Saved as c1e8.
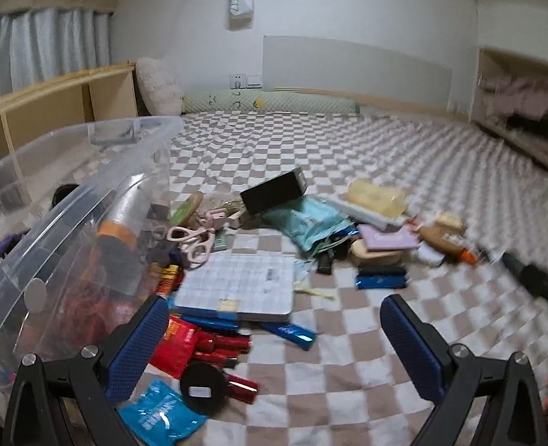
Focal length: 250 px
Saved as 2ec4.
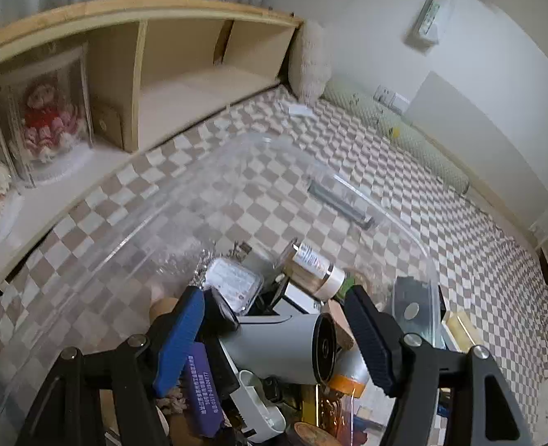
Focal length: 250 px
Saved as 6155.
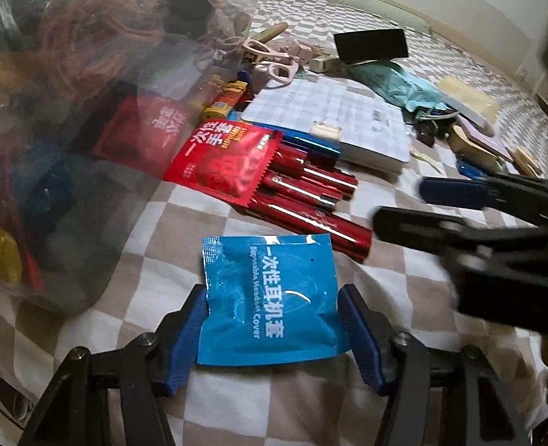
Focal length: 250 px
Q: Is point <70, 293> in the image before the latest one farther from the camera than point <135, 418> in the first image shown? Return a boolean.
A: true
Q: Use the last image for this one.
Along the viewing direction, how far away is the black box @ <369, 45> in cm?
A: 26.2 cm
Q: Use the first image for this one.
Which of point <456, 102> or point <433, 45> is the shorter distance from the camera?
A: point <433, 45>
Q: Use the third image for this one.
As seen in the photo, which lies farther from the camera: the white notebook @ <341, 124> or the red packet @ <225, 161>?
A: the white notebook
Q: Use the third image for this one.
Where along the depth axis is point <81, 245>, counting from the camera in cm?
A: 8.9 cm
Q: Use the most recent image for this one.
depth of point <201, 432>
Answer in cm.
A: 8.4 cm
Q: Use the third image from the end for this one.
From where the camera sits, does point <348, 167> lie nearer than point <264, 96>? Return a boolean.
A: true
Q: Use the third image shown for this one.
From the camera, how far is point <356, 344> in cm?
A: 8.6 cm
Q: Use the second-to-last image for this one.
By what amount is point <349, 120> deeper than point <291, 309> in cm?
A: 72.5 cm
